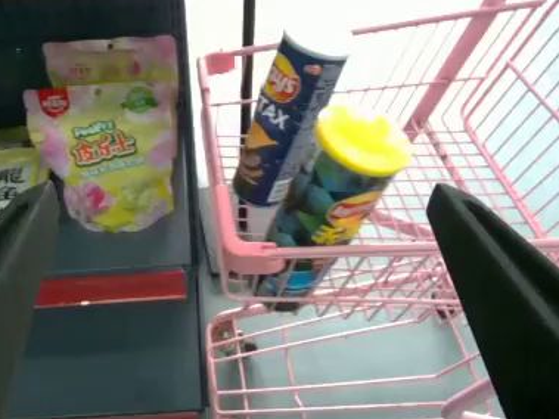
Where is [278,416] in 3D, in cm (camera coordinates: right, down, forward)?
(-0.6, 42.9, 100.4)

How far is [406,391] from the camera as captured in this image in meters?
1.09

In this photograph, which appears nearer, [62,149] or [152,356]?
[62,149]

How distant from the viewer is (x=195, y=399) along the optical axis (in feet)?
2.87

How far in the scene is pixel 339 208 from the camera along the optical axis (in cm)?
35.3

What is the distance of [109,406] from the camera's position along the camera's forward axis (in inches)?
33.34

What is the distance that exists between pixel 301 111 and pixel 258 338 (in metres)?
0.76

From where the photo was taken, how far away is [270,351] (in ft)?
3.57

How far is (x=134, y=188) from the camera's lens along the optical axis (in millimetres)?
590

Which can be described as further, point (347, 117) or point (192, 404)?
point (192, 404)

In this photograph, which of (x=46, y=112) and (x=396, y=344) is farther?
(x=396, y=344)

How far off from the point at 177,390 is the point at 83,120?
560mm

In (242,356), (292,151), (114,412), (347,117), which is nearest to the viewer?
(347,117)

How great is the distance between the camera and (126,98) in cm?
54.5

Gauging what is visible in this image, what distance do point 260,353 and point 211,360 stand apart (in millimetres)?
185

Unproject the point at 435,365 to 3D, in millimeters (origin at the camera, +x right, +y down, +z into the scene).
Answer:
(339, 346, 1134)

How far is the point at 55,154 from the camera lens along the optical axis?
1.791 feet

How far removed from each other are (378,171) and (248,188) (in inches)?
9.29

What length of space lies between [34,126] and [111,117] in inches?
3.57

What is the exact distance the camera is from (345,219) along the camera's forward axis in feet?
1.19

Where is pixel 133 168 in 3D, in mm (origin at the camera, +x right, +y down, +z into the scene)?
(-179, -50, 574)

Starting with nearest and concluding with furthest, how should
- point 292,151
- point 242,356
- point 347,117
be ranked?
point 347,117 < point 292,151 < point 242,356

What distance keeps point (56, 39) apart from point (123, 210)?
26.5cm
